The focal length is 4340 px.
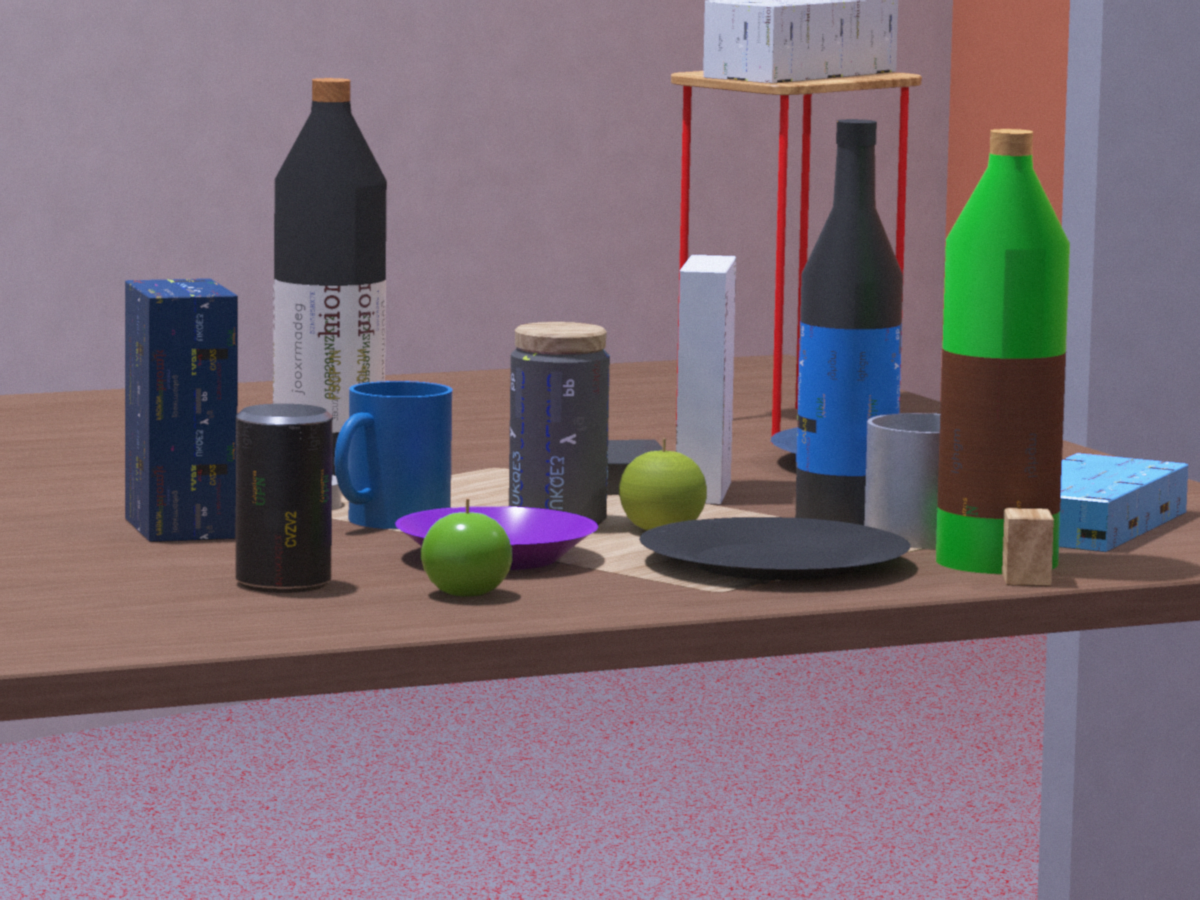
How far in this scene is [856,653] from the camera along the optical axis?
715.0cm

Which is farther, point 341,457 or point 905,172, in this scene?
point 905,172

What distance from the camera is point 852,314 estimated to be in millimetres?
3208

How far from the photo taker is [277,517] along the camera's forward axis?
2.956 meters

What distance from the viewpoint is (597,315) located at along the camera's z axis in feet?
23.247

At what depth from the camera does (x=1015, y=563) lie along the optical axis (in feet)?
9.958

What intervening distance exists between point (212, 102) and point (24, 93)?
337 millimetres

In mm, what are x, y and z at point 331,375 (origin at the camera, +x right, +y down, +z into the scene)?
(-209, -58, 3373)

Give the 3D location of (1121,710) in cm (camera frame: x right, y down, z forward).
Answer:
(60.1, 30.0, 499.4)

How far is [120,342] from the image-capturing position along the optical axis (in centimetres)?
646.8

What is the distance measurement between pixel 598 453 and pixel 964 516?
291 millimetres

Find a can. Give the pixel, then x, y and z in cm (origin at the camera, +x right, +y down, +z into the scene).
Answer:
(284, 497), at (-21.5, 3.2, 295.4)

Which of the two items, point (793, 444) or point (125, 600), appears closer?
point (125, 600)

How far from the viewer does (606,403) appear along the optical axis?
3207 millimetres

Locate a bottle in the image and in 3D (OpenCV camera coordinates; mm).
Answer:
[329,260], at (-210, -147, 3358)

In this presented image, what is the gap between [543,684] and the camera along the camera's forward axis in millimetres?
6884

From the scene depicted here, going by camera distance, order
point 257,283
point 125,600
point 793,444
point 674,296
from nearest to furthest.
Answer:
point 125,600, point 793,444, point 257,283, point 674,296

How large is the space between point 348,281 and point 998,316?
57.2 cm

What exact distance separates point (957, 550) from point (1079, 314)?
6.107 ft
